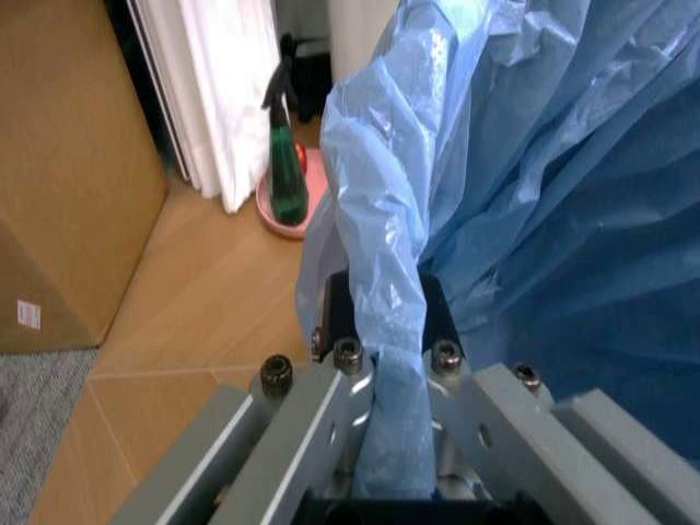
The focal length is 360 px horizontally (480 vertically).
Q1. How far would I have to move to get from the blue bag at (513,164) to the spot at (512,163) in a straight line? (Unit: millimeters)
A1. 2 millimeters

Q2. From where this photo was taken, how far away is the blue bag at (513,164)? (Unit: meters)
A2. 0.163 meters

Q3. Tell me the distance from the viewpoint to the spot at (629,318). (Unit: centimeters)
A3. 19.0 centimeters

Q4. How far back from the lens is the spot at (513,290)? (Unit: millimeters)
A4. 214 millimeters

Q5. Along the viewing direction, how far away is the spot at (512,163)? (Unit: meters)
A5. 0.162 meters

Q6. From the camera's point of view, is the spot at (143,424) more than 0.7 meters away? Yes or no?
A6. No

